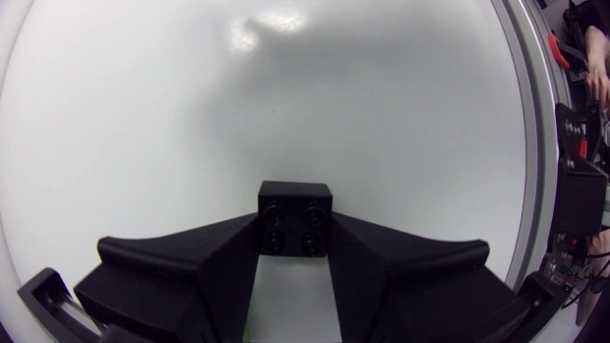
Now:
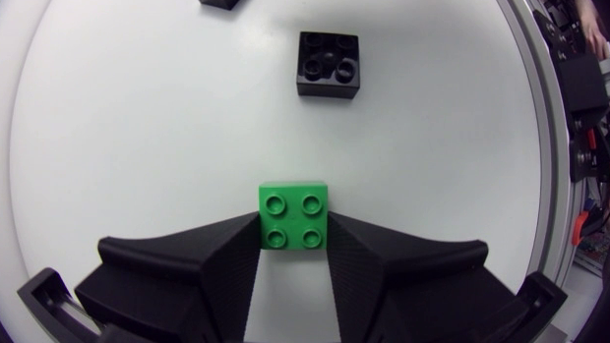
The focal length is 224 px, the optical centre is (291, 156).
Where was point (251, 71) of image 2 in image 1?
[210, 204]
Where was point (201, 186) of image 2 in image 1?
hidden
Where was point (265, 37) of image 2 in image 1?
[224, 162]
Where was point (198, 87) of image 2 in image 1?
[159, 209]
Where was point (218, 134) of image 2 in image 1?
hidden
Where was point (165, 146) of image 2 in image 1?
hidden
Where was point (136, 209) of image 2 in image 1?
hidden
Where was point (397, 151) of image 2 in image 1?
hidden
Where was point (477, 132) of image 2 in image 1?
hidden
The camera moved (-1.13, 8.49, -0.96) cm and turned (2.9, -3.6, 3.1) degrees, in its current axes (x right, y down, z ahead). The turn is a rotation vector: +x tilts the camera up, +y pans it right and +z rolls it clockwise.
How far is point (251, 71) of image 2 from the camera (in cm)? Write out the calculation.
In image 1: (210, 204)
Lens distortion: too large to triangulate
Depth ≈ 12.5 cm
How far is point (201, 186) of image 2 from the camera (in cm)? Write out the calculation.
In image 1: hidden, so can't triangulate
Depth ≈ 12.4 cm
